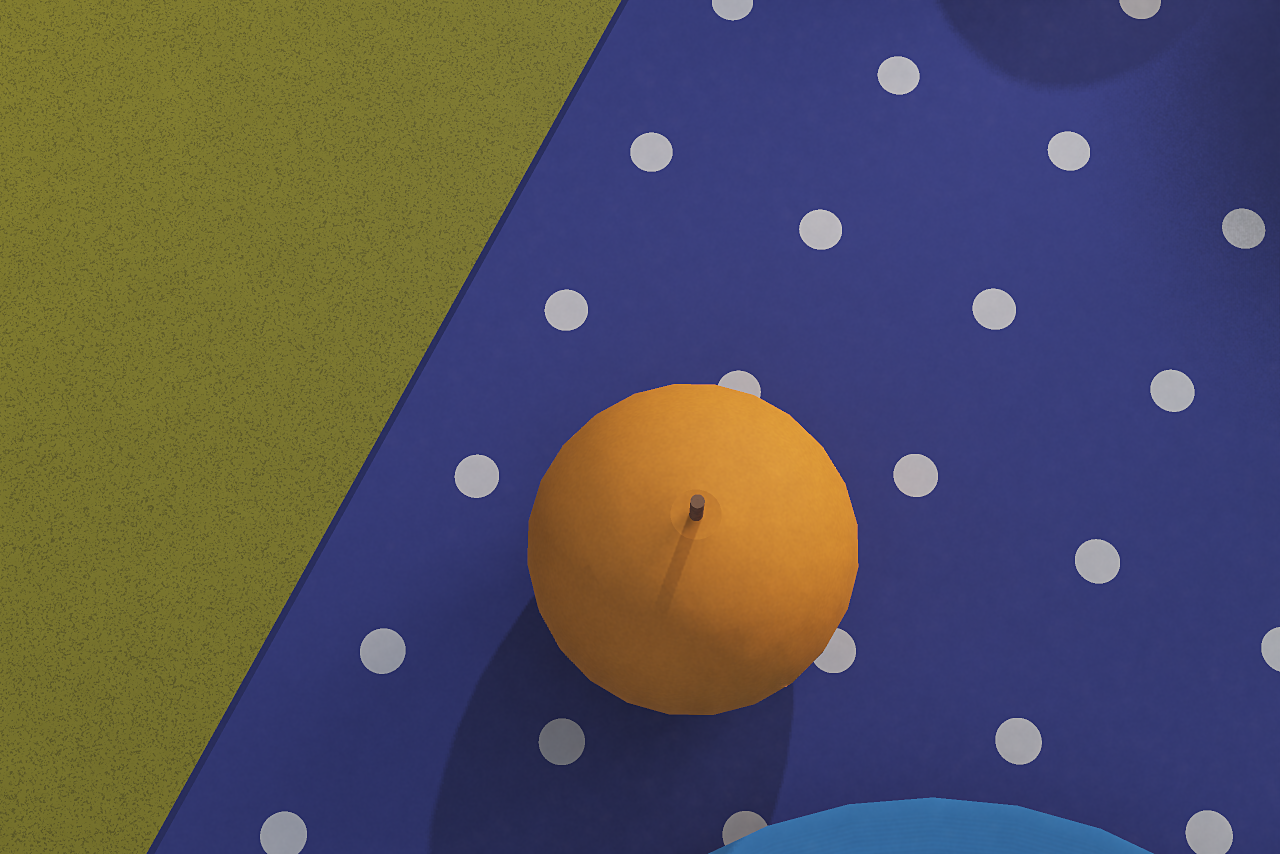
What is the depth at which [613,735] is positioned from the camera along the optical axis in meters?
0.37

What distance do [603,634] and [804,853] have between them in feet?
0.20

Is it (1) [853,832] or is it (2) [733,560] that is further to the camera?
(1) [853,832]

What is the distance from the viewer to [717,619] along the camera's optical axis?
32.5cm

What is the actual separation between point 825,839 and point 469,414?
0.382ft

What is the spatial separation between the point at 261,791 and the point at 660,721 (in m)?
0.08

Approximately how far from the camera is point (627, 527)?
1.072ft

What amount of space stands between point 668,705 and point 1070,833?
0.270 feet

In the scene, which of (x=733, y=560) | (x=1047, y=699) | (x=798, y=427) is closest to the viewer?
(x=733, y=560)

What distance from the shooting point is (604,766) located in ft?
1.22

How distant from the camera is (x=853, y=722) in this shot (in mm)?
374

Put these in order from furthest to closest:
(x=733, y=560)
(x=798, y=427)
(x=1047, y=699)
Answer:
(x=1047, y=699)
(x=798, y=427)
(x=733, y=560)

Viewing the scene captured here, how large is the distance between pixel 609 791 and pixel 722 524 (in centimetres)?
7.5

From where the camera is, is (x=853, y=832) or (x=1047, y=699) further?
(x=1047, y=699)

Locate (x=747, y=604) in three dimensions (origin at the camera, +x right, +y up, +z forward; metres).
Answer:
(0.019, -0.032, 0.326)

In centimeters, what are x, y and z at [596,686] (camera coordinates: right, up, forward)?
(-0.9, -5.3, 37.6)

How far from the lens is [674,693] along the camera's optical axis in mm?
335

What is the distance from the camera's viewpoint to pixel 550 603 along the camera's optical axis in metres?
0.34

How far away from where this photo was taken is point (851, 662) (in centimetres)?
37.7

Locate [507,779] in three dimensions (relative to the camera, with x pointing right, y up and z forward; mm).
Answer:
(-27, -72, 371)

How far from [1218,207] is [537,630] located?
0.579 ft

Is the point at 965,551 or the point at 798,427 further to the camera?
the point at 965,551

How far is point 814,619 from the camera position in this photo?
33.4cm
